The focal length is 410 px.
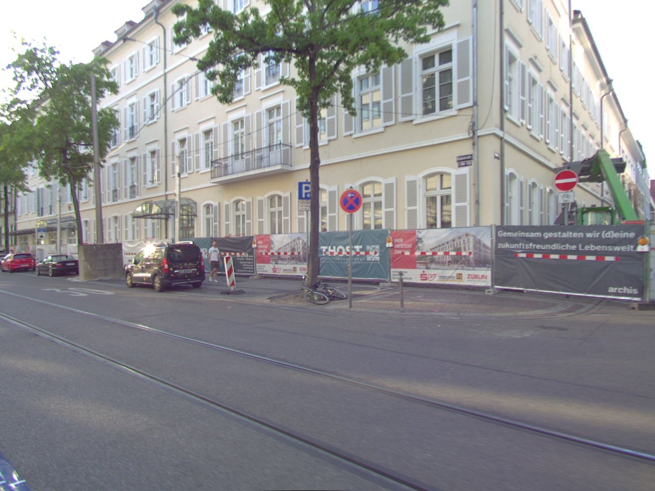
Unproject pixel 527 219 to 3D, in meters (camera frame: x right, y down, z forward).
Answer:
(7.46, -0.97, 15.66)

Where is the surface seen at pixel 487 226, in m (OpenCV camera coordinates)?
(4.73, -0.56, 12.36)

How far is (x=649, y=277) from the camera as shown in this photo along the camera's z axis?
32.8ft

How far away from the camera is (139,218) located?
23677 millimetres

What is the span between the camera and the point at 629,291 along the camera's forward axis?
1023 centimetres

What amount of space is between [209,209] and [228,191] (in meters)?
2.09

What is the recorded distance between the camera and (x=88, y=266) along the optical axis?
20.7m

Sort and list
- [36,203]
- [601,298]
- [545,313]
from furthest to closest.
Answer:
1. [36,203]
2. [601,298]
3. [545,313]

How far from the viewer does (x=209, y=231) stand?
22.7 meters

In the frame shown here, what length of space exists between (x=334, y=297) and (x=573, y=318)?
573 centimetres

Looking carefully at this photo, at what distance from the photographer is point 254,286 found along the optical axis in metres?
16.0

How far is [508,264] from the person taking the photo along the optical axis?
11.9 meters

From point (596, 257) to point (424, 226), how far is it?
5.19m

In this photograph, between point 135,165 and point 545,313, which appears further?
point 135,165

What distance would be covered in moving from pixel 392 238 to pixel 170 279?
27.0ft

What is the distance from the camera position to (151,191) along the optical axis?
86.9 ft

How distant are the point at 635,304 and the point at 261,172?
46.1 feet

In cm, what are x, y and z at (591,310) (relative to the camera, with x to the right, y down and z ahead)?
(619, 148, 992)

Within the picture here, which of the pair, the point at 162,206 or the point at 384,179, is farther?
the point at 162,206

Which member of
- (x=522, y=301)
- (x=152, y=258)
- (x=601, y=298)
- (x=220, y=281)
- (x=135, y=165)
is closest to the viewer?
(x=522, y=301)

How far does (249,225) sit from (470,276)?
37.0ft

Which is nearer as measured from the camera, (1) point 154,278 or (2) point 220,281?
(1) point 154,278

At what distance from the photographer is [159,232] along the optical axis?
25701 mm
